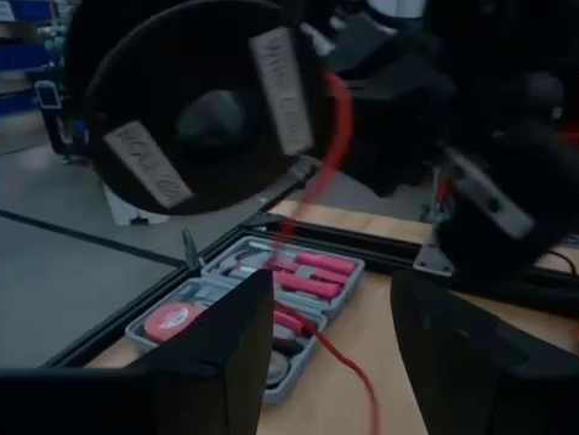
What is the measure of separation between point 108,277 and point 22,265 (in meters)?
0.59

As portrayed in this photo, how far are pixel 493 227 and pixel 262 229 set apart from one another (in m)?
0.53

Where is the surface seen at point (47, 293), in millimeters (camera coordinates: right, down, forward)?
(-1210, 380, 1979)

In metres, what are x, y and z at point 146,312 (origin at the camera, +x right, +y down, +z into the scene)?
(-0.171, 0.114, 0.472)

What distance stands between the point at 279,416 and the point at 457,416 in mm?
326

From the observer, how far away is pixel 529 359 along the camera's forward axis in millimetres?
60

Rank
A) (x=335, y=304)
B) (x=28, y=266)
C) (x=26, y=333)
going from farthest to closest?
(x=28, y=266) > (x=26, y=333) > (x=335, y=304)

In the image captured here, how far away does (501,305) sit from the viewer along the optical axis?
478mm

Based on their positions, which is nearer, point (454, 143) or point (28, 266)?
point (454, 143)

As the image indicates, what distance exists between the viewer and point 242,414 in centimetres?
7.1

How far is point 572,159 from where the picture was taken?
13.1cm

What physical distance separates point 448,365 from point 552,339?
0.45 m

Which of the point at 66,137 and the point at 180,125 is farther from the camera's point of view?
the point at 66,137

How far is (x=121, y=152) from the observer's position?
0.09 meters

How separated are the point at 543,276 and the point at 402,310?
49.6 cm

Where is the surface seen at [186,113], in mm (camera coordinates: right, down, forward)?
(-25, -25, 95)

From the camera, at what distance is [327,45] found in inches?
8.04

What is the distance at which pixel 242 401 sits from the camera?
0.07 meters

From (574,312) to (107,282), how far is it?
80.96 inches

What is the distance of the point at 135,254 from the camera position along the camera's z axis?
7.516 ft

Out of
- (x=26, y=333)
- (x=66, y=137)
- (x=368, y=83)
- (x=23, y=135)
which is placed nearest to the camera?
(x=368, y=83)

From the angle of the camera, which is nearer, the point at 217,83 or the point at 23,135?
the point at 217,83

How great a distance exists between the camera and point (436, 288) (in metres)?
0.09
